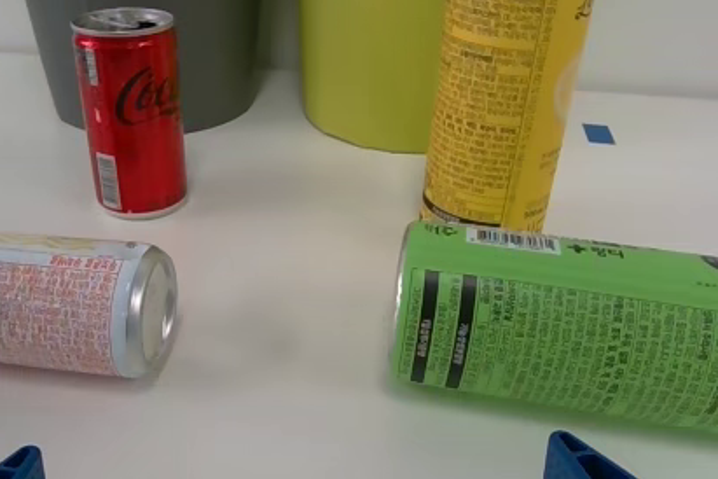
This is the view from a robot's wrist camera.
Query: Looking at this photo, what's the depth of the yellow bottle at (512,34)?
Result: Its depth is about 286 mm.
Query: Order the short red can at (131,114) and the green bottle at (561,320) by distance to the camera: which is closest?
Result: The green bottle is in front.
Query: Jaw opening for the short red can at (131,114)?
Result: Something like 50 mm.
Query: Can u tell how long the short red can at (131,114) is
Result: 110 mm.
